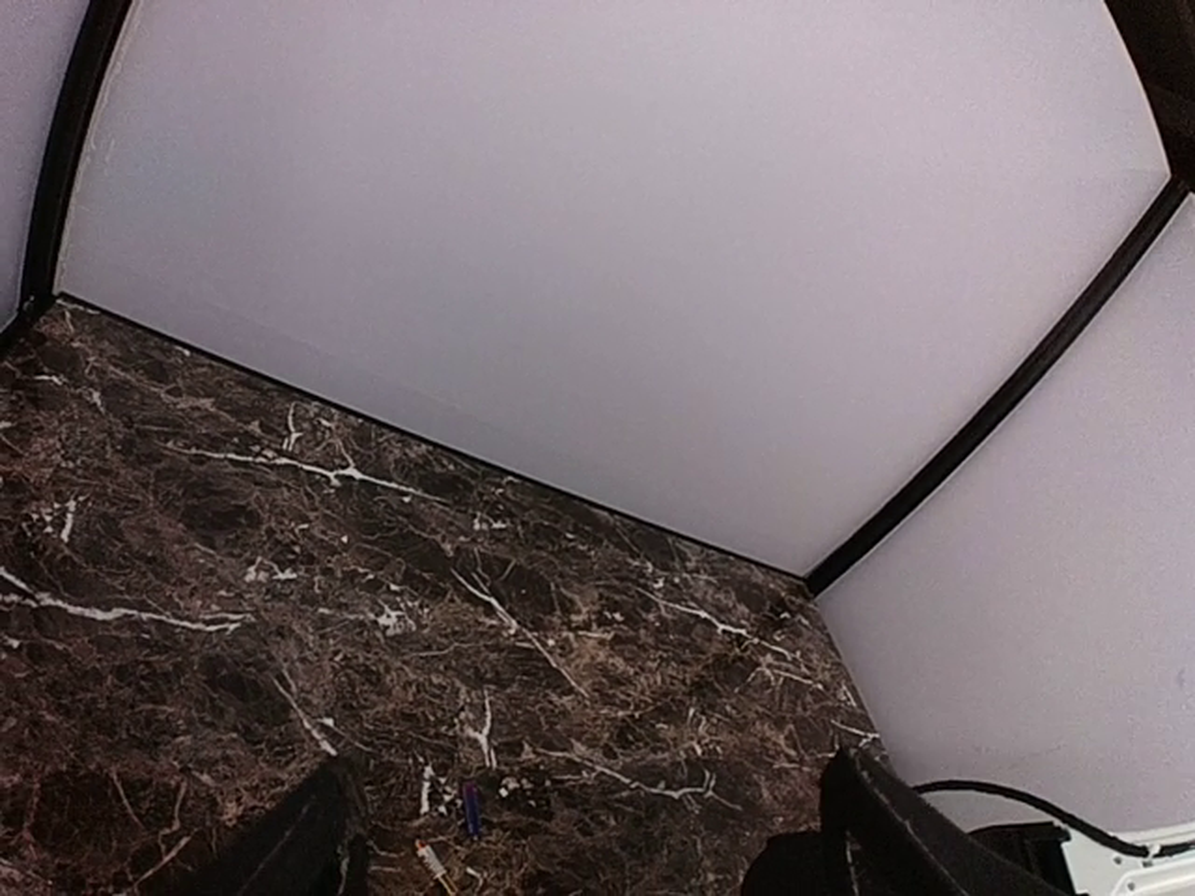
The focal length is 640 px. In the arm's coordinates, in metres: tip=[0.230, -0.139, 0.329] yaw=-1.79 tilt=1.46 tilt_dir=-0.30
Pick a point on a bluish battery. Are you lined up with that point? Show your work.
Bluish battery: pixel (471, 807)
Going straight down, the gripper lands: below the image
Error right in the image ~ 0.118 m
Error up in the image ~ 0.154 m
Image right, in the arm's axes = (cos(yaw), sin(yaw)) = (cos(-1.79), sin(-1.79)) = (-0.217, -0.976)
Image up, in the arm's axes = (-sin(yaw), cos(yaw)) = (0.976, -0.217)
Move = error right * image right + error up * image up = 0.118 * (-0.217, -0.976) + 0.154 * (0.976, -0.217) = (0.125, -0.149) m
Target = tip + move = (0.230, -0.139) + (0.125, -0.149) = (0.355, -0.288) m
Length of the move = sqrt(0.125**2 + (-0.149)**2) = 0.194 m
Lined up (within 0.02 m)? 0.194 >= 0.02, so no
